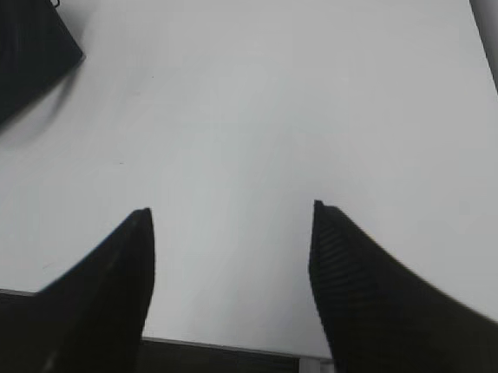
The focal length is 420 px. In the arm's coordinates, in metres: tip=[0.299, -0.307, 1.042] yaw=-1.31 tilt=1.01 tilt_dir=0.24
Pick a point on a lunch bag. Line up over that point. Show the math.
Lunch bag: pixel (3, 38)
Where the gripper would land: (219, 363)
Gap right in the image ≈ -0.208 m
Gap up in the image ≈ 0.271 m
Image right, in the arm's axes = (cos(yaw), sin(yaw)) = (cos(-1.31), sin(-1.31)) = (0.258, -0.966)
Image up, in the arm's axes = (-sin(yaw), cos(yaw)) = (0.966, 0.258)
Move = gap right · image right + gap up · image up = -0.208 · (0.258, -0.966) + 0.271 · (0.966, 0.258) = (0.208, 0.271) m
Goal = tip + move = (0.299, -0.307) + (0.208, 0.271) = (0.507, -0.036) m
Distance to move = √(0.208² + 0.271²) = 0.342 m
Already lined up (within 0.02 m)? 0.342 ≥ 0.02, so no
